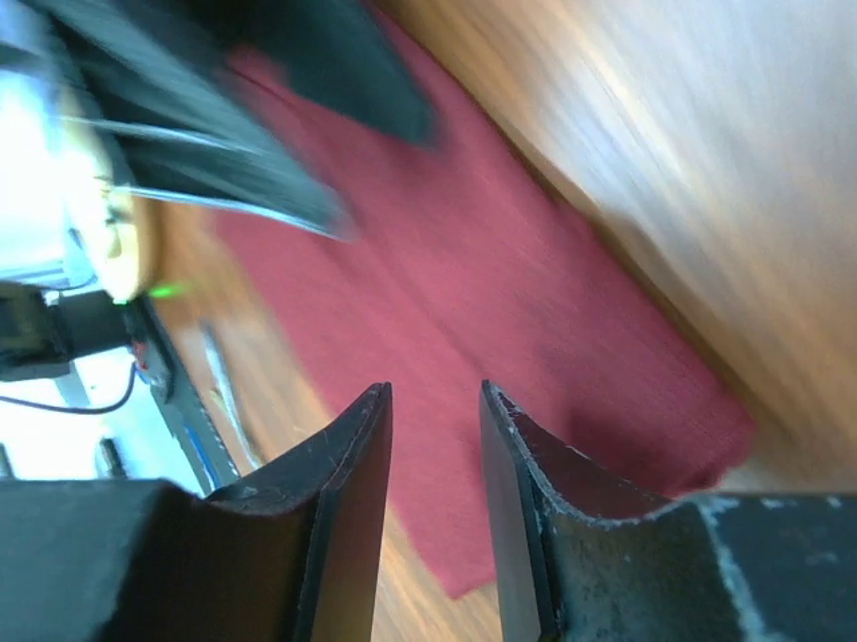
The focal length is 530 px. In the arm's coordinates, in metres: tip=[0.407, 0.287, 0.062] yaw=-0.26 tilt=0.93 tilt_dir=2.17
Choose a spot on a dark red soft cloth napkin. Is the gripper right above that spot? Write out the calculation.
Dark red soft cloth napkin: at (472, 280)
Where the gripper would land: (522, 354)
Gap right in the image ≈ -0.022 m
Gap up in the image ≈ 0.022 m
Image right, in the arm's axes = (cos(yaw), sin(yaw)) = (cos(-0.26), sin(-0.26)) = (0.966, -0.257)
Image up, in the arm's axes = (-sin(yaw), cos(yaw)) = (0.257, 0.966)
Move = gap right × image right + gap up × image up = -0.022 × (0.966, -0.257) + 0.022 × (0.257, 0.966) = (-0.016, 0.027) m
New position = tip + move = (0.407, 0.287) + (-0.016, 0.027) = (0.391, 0.314) m
Length of the move = √((-0.016)² + 0.027²) = 0.031 m
Lined up (within 0.02 m)? 0.031 ≥ 0.02, so no
